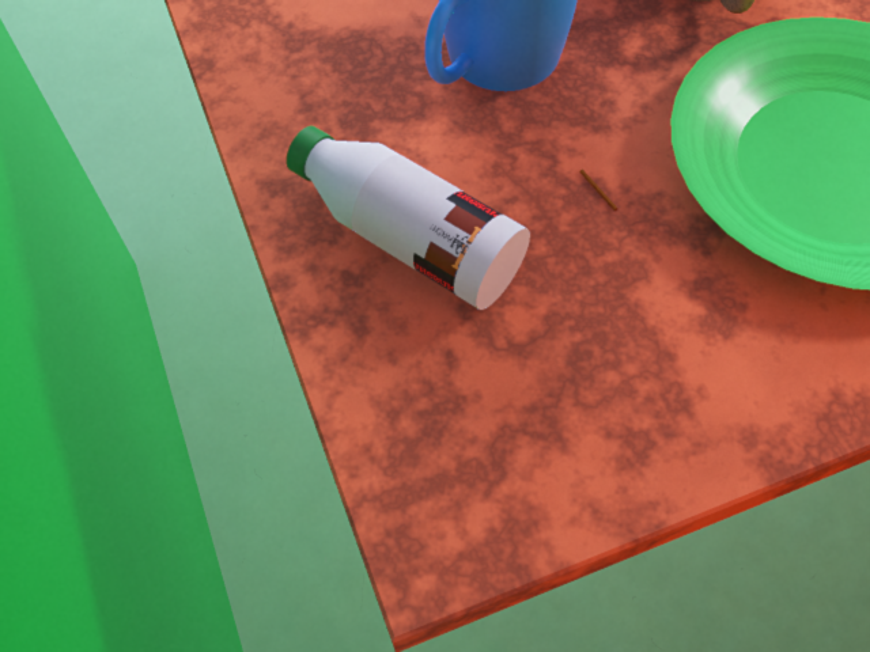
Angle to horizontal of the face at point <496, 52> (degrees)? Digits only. 84
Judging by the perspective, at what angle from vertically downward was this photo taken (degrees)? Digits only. 29
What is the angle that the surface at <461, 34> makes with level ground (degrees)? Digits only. 85
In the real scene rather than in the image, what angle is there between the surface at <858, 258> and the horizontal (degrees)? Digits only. 25
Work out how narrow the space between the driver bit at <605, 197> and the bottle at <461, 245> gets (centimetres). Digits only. 7
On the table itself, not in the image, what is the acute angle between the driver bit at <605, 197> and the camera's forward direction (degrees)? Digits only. 30
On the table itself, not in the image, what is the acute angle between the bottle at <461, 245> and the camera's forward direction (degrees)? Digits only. 51
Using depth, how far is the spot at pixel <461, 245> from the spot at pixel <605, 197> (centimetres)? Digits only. 12
